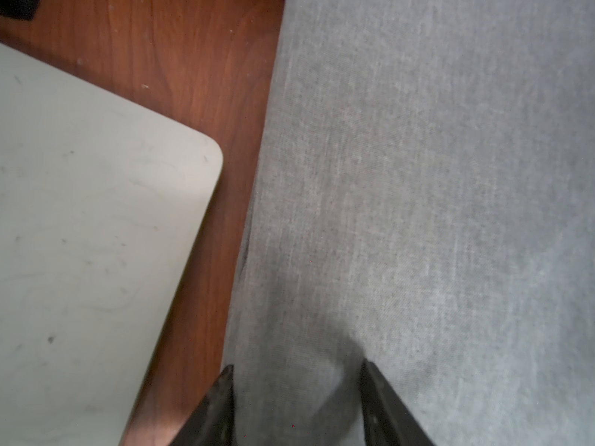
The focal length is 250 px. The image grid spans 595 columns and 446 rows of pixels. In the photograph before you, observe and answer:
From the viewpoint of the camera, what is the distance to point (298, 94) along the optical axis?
0.093m

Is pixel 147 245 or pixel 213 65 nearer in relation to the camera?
pixel 147 245

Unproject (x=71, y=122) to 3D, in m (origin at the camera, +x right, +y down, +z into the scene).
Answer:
(-0.088, -0.037, 0.100)

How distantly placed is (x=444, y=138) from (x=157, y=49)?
0.440 feet

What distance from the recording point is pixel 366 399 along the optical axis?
8.3 cm

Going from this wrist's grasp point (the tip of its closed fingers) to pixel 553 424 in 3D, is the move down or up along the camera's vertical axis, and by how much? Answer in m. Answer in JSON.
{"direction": "down", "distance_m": 0.019}

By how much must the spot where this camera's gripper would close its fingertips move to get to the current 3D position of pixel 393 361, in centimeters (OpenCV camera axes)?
(3.4, -0.4, -0.3)

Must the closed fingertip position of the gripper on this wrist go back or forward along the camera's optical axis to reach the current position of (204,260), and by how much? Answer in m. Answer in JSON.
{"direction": "forward", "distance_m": 0.022}

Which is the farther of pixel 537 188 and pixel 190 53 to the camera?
pixel 190 53

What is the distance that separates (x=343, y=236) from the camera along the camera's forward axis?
0.300 feet

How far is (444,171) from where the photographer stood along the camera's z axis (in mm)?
94

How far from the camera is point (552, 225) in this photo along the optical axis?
0.319 feet

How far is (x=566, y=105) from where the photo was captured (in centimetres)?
10.3

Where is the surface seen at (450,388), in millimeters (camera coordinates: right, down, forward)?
(57, 58, 90)

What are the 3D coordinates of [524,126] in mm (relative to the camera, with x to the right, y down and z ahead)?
(92, -37, 99)

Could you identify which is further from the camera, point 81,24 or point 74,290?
point 81,24

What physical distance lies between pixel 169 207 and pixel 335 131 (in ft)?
0.238

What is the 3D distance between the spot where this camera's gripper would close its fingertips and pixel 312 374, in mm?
7

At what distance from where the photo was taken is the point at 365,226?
0.092 meters

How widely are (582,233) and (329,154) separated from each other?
0.109 meters

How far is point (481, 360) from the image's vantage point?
90 mm

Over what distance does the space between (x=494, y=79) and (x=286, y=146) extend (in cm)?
8.8

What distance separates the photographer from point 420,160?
94 mm

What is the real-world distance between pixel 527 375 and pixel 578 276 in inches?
1.71

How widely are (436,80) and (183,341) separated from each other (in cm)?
14.6
